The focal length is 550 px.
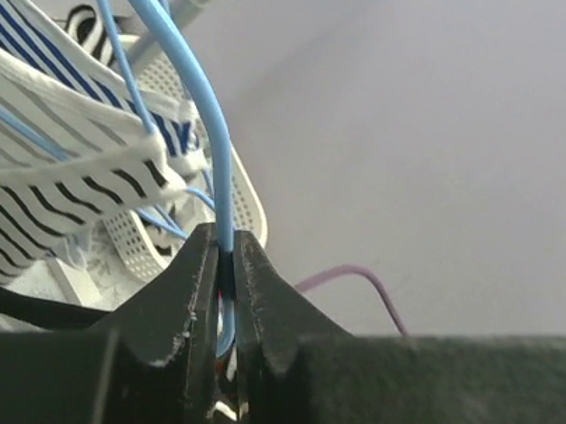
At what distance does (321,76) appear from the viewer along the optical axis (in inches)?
30.07

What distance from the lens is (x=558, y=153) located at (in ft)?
2.151

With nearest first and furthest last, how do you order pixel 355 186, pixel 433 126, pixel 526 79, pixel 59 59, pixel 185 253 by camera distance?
pixel 185 253
pixel 59 59
pixel 526 79
pixel 433 126
pixel 355 186

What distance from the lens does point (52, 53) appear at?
0.906ft

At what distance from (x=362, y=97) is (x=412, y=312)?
306 mm

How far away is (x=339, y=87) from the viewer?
2.480ft

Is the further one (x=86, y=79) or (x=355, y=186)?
(x=355, y=186)

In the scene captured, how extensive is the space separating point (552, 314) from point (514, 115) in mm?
246

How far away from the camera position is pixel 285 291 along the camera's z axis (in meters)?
0.099

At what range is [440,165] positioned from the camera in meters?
0.721

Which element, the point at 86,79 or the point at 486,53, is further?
the point at 486,53

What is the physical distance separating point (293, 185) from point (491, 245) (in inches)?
11.04

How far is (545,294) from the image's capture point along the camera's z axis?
2.300 feet

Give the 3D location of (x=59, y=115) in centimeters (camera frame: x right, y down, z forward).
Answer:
(-10.7, -4.6, 25.3)

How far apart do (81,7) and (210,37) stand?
0.765ft

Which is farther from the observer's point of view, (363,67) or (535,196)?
(363,67)

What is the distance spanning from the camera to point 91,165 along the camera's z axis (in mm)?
270

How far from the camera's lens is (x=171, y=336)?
77 mm

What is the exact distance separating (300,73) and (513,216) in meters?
0.335

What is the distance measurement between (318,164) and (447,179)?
179 millimetres

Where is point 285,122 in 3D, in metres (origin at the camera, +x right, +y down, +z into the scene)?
(0.002, -0.132, 0.808)

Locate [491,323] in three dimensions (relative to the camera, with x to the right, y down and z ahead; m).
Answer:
(0.266, 0.143, 0.744)

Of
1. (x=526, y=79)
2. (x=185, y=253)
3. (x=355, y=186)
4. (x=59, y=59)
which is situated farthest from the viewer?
(x=355, y=186)
